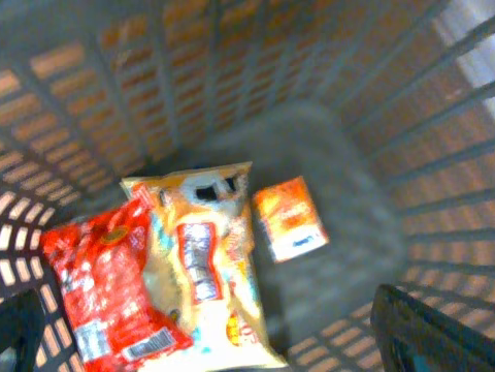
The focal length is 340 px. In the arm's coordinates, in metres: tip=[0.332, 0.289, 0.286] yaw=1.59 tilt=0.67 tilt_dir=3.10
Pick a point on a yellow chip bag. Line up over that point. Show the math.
Yellow chip bag: at (201, 244)
Where the gripper would land: (197, 273)
Gap right in the picture ≈ 0.004 m
Gap up in the picture ≈ 0.026 m
Picture right, in the arm's axes = (cos(yaw), sin(yaw)) = (cos(1.59), sin(1.59)) = (-0.019, 1.000)
Picture up, in the arm's axes = (-sin(yaw), cos(yaw)) = (-1.000, -0.019)
Move = gap right * picture right + gap up * picture up = 0.004 * (-0.019, 1.000) + 0.026 * (-1.000, -0.019) = (-0.026, 0.004) m
Target = tip + move = (0.332, 0.289) + (-0.026, 0.004) = (0.306, 0.293) m
Length of the move = sqrt((-0.026)^2 + 0.004^2) = 0.026 m
Lined up before moving (within 0.02 m)? 0.026 >= 0.02, so no
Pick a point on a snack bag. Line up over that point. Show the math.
Snack bag: at (284, 202)
Where the gripper would land: (197, 273)
Gap right in the picture ≈ 0.087 m
Gap up in the picture ≈ 0.070 m
Picture right, in the arm's axes = (cos(yaw), sin(yaw)) = (cos(1.59), sin(1.59)) = (-0.019, 1.000)
Picture up, in the arm's axes = (-sin(yaw), cos(yaw)) = (-1.000, -0.019)
Move = gap right * picture right + gap up * picture up = 0.087 * (-0.019, 1.000) + 0.070 * (-1.000, -0.019) = (-0.072, 0.086) m
Target = tip + move = (0.332, 0.289) + (-0.072, 0.086) = (0.260, 0.375) m
Length of the move = sqrt((-0.072)^2 + 0.086^2) = 0.112 m
Lined up before moving (within 0.02 m)? 0.112 >= 0.02, so no
